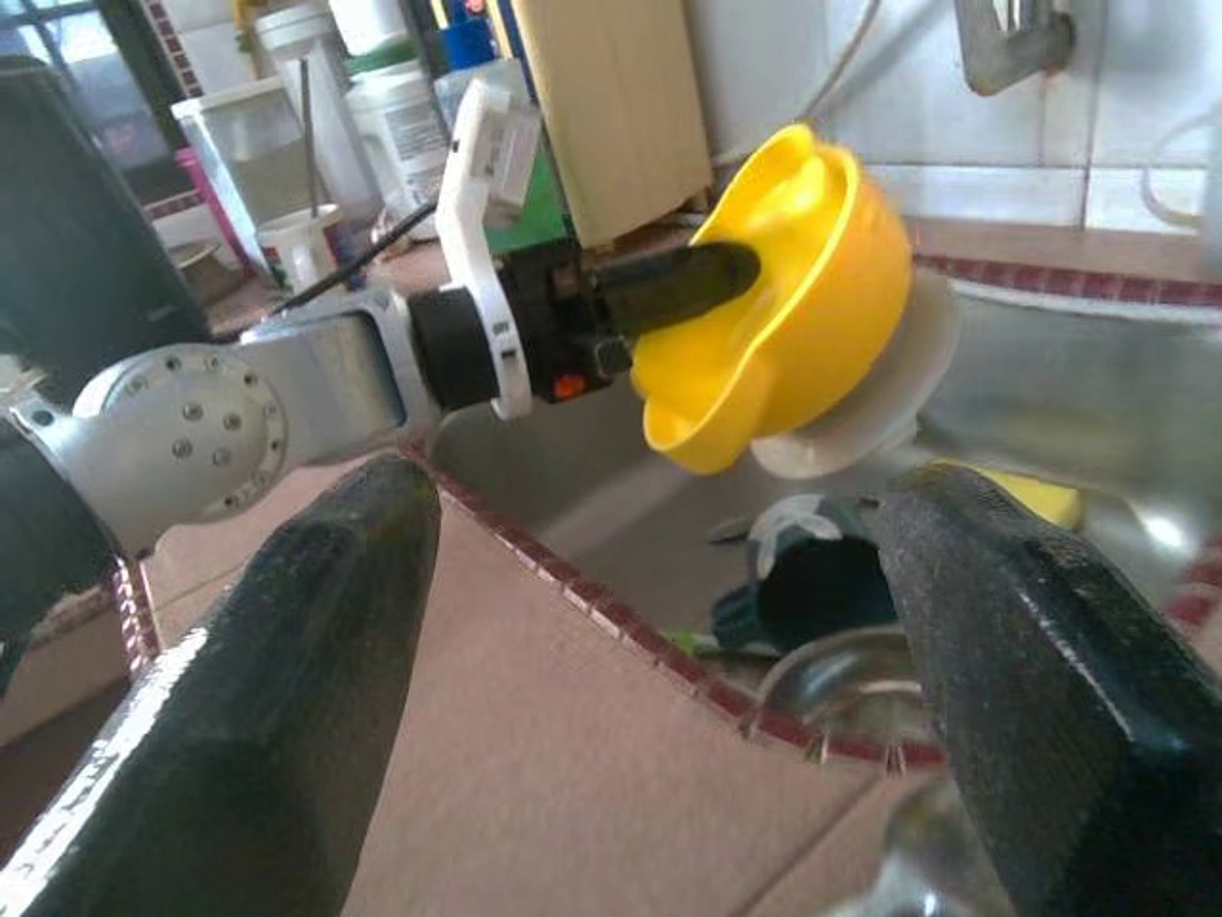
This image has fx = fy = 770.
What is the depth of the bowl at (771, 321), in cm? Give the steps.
Actual size ≈ 10.5 cm
Edge pixels: (685, 466), (862, 171)
Size in pixels = √((862 − 685)² + (466 − 171)²) = 344 px
Depth = focal length × actual size / size in pixels = 770 × 10.5 / 344 = 23.5 cm
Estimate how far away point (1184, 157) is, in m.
0.42
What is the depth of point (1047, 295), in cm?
42.3
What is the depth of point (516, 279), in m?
0.27
